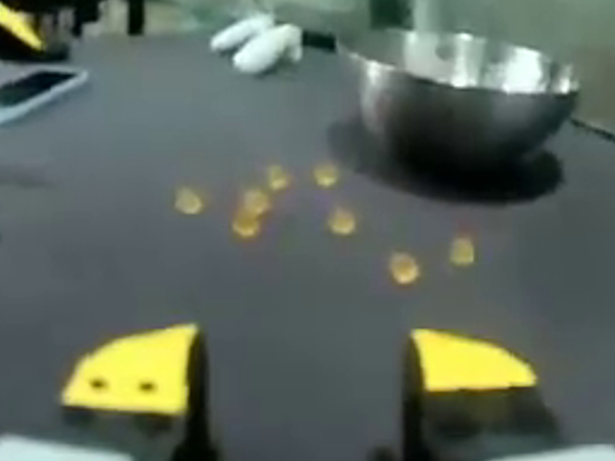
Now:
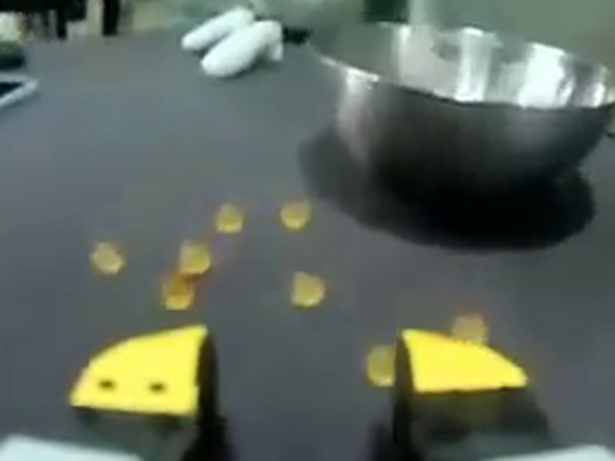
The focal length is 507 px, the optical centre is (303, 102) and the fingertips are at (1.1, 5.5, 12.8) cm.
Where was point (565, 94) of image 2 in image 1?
[542, 87]
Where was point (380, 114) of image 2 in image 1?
[397, 97]
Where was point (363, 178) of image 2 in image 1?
[380, 153]
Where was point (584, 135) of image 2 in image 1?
[555, 116]
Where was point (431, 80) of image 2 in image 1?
[434, 73]
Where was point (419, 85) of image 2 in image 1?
[426, 75]
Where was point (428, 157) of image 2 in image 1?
[432, 130]
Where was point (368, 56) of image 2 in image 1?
[382, 54]
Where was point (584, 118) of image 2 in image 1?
[556, 103]
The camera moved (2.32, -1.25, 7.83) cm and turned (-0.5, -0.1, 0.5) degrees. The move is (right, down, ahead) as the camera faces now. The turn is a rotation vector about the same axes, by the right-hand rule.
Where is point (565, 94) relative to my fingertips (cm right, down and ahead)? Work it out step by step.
Match in image 1: (542, 87)
Lens distortion: large, but it mostly cancels out here
Corrected for the turn = (542, 87) rotated by (0.5, 0.1, -0.5) degrees = (543, 80)
Parallax in x = 543 - 565 = -22 px
Pixels from centre = 543 - 303 = 240 px
Depth = (focal length · move right - pixels from centre · move ahead) / parallax = (507 · 2.32 - 240 · 7.83) / (-22) = (1176.24 - 1879.2) / (-22) = -702.96 / (-22) = 32.0 cm
Right of the camera ≈ 18.2 cm
Down from the camera ≈ -0.6 cm
From the fingertips = (right, down, depth) - fingertips = (18.2, -0.6, 32.0) - (1.1, 5.5, 12.8) = (17.1, -6.1, 19.2) cm
Would closing now pinch that exact spot? no
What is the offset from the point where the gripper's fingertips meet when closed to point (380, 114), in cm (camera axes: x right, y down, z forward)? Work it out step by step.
Match in image 1: (397, 97)
Lens distortion: small
Corrected for the turn = (397, 97) rotated by (0.5, 0.1, -0.5) degrees = (398, 92)
Parallax in y = 92 - 114 = -22 px
Pixels from centre = 92 - 102 = -10 px
Depth = (focal length · move down - pixels from centre · move ahead) / parallax = (507 · (-1.25) - (-10) · 7.83) / (-22) = (-633.75 - (-78.3)) / (-22) = -555.45 / (-22) = 25.2 cm
Right of the camera = (x - centre x) · depth / focal length = (380 - 303) · 25.2 / 507 = 3.8 cm
Down from the camera = (y - centre y) · depth / focal length = (114 - 102) · 25.2 / 507 = 0.6 cm
From the fingertips = (right, down, depth) - fingertips = (3.8, 0.6, 25.2) - (1.1, 5.5, 12.8) = (2.7, -4.9, 12.4) cm
Would closing now pinch that exact spot? no
